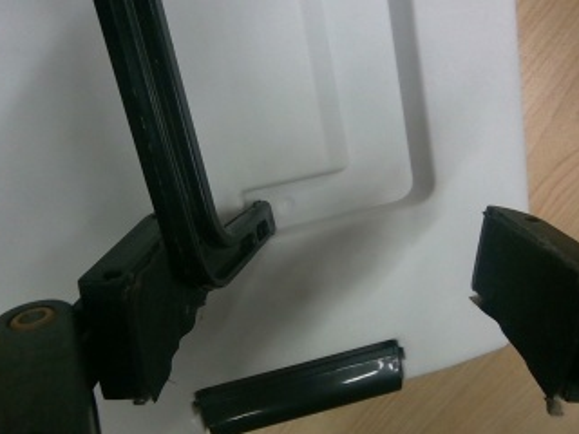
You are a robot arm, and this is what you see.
### Along the viewing direction, how far away is the black latch @ (299, 395), in cm? No need to be exact.
About 13 cm from the camera.

### If I drew a straight line from the black latch @ (299, 395) to the surface at (198, 263), how long would it be, in cm? No need to be exact.
Somewhere around 8 cm.

### Can you tell me whether the surface at (140, 239) or the surface at (31, 38) is closer to the camera?
The surface at (140, 239) sits closer.

### Which is more close to camera, the surface at (438, 147) or the surface at (198, 263)?
The surface at (198, 263) is the nearer one.

### what is distance of the surface at (476, 313) to the camera
Give it in cm. No need to be exact.
Depth: 13 cm.

### The surface at (290, 299) is how far from the camera, in cm? No need to be exact.
The camera is 13 cm from the surface at (290, 299).

### the depth at the surface at (418, 94), in cm? No need to be exact.
It's about 12 cm away.

### need distance the surface at (290, 299) to the surface at (476, 313)
Give it in cm. No need to be exact.
Roughly 6 cm.

